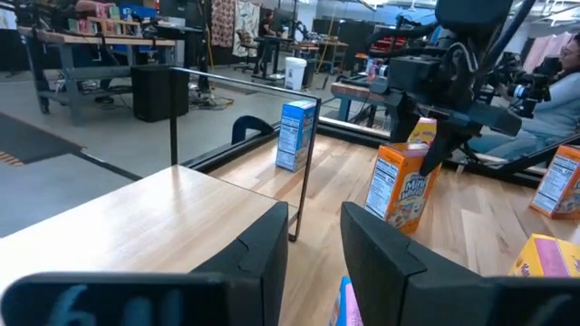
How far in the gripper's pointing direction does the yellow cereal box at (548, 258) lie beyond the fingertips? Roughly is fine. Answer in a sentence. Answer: Counting only the direction the gripper points, the yellow cereal box at (548, 258) is ahead of the jaw tips by 6 cm.
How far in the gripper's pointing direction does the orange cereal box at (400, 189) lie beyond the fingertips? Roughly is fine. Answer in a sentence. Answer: Counting only the direction the gripper points, the orange cereal box at (400, 189) is ahead of the jaw tips by 24 cm.
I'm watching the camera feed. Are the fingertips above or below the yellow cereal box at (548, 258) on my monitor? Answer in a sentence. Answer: In the picture, the fingertips are above the yellow cereal box at (548, 258).
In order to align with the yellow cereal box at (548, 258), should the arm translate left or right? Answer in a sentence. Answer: In the photo, the yellow cereal box at (548, 258) is found to the right of the gripper.
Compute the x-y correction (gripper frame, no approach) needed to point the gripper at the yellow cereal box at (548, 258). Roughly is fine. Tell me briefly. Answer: It's 16 cm right and 7 cm down.
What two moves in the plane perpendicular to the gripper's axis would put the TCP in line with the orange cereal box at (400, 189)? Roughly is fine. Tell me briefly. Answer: Shift 13 cm right and 10 cm down.
